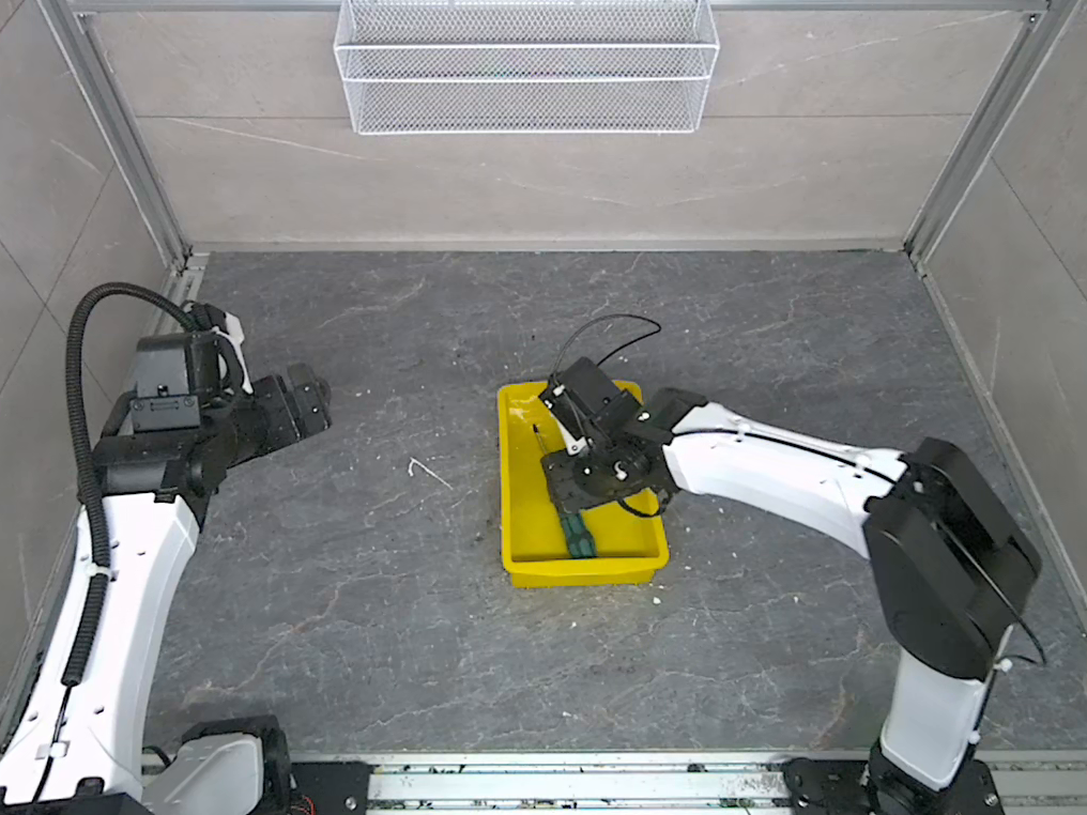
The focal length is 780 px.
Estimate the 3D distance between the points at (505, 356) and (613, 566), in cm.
35.8
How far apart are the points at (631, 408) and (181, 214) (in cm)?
84.8
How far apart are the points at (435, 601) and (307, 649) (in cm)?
14.5
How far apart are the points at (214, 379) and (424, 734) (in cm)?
43.7
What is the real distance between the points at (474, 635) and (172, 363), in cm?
46.7
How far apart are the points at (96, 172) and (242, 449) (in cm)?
60.1
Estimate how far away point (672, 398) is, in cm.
67.9
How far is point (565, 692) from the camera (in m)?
0.818
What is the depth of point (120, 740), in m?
0.414
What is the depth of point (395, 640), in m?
0.849
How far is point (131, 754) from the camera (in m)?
0.424
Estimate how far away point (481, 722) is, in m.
0.799
